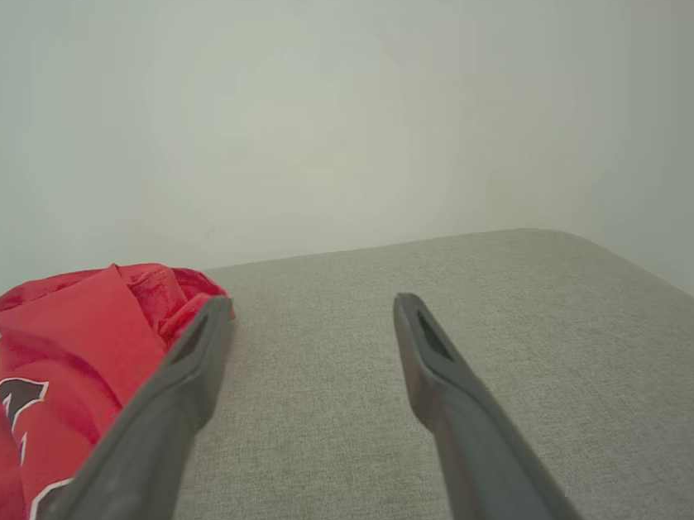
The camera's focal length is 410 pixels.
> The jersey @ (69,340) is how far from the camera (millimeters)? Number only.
223
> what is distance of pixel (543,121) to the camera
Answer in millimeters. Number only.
633
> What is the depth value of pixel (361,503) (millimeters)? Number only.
191
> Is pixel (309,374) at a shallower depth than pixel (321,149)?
yep
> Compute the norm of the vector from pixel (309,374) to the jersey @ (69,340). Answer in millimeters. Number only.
148
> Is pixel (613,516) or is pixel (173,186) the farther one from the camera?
pixel (173,186)
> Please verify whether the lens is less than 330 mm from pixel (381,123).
nope
